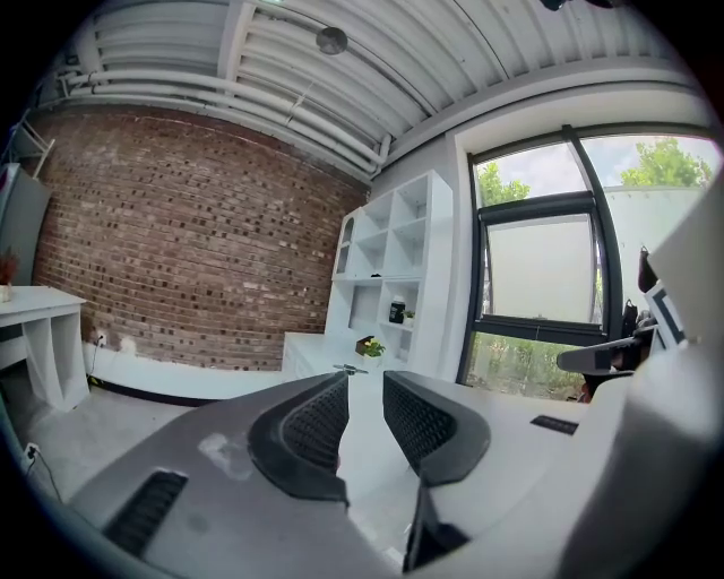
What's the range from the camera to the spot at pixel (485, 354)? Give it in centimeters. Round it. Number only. 101
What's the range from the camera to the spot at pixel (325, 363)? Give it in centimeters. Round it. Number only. 81
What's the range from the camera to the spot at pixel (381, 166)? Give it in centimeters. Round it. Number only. 158
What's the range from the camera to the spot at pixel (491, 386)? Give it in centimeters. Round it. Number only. 92
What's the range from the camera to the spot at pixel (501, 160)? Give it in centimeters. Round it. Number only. 100
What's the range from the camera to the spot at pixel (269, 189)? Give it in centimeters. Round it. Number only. 125
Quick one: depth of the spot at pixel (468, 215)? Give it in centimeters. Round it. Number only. 107
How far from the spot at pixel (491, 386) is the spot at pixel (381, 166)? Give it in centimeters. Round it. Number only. 219
